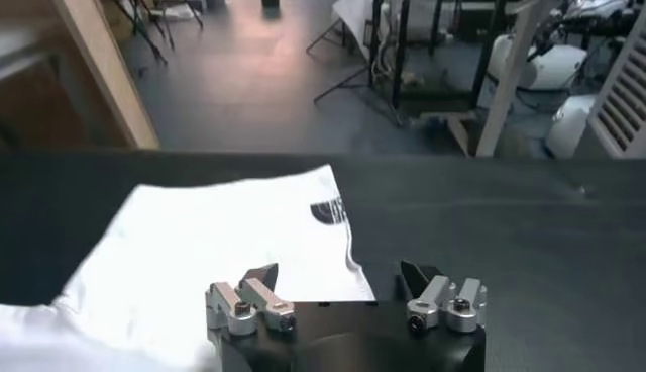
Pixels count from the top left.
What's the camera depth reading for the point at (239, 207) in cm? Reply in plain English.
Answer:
Seen from the camera, the point at (239, 207) lies at a depth of 27.4 cm.
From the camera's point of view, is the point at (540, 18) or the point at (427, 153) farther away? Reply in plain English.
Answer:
Between the point at (427, 153) and the point at (540, 18), the greater distance from the camera belongs to the point at (427, 153).
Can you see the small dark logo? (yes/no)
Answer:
yes
